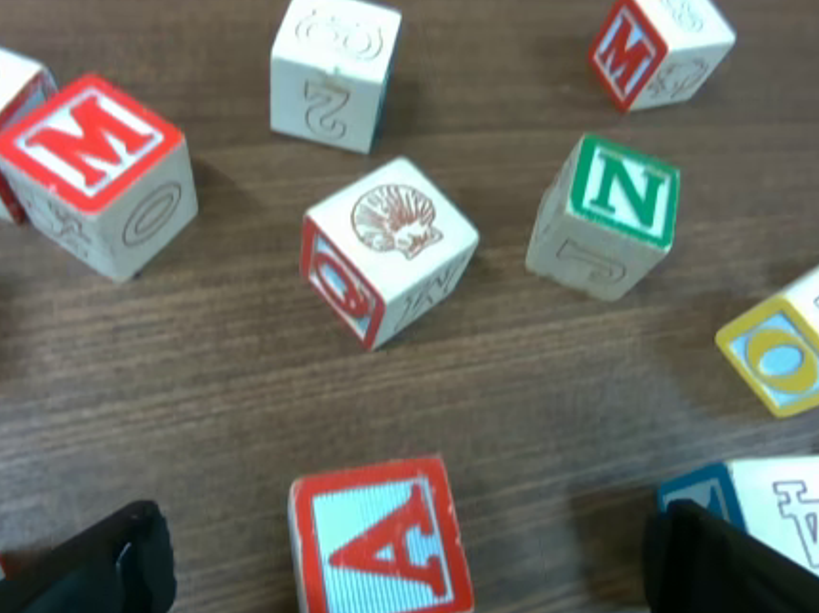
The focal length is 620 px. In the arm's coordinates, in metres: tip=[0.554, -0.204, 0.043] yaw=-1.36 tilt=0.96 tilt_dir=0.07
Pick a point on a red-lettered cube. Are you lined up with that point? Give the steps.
Red-lettered cube: pixel (94, 155)
Where the gripper would land if lowered straight down: (393, 550)
Offset right in the picture ≈ -0.069 m
Offset up in the picture ≈ 0.078 m
Picture right, in the arm's axes = (cos(yaw), sin(yaw)) = (cos(-1.36), sin(-1.36)) = (0.209, -0.978)
Picture up, in the arm's axes = (-sin(yaw), cos(yaw)) = (0.978, 0.209)
Move = offset right × picture right + offset up × picture up = -0.069 × (0.209, -0.978) + 0.078 × (0.978, 0.209) = (0.062, 0.084) m
Target = tip + move = (0.554, -0.204) + (0.062, 0.084) = (0.616, -0.120) m
Length of the move = √(0.062² + 0.084²) = 0.104 m
Lined up (within 0.02 m)? 0.104 ≥ 0.02, so no
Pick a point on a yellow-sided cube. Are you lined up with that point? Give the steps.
Yellow-sided cube: pixel (818, 339)
Where the gripper would land if lowered straight down: (393, 550)
Offset right in the picture ≈ 0.106 m
Offset up in the picture ≈ 0.053 m
Picture right, in the arm's axes = (cos(yaw), sin(yaw)) = (cos(-1.36), sin(-1.36)) = (0.209, -0.978)
Picture up, in the arm's axes = (-sin(yaw), cos(yaw)) = (0.978, 0.209)
Move = offset right × picture right + offset up × picture up = 0.106 × (0.209, -0.978) + 0.053 × (0.978, 0.209) = (0.074, -0.093) m
Target = tip + move = (0.554, -0.204) + (0.074, -0.093) = (0.628, -0.297) m
Length of the move = √(0.074² + (-0.093)²) = 0.119 m
Lined up (within 0.02 m)? 0.119 ≥ 0.02, so no
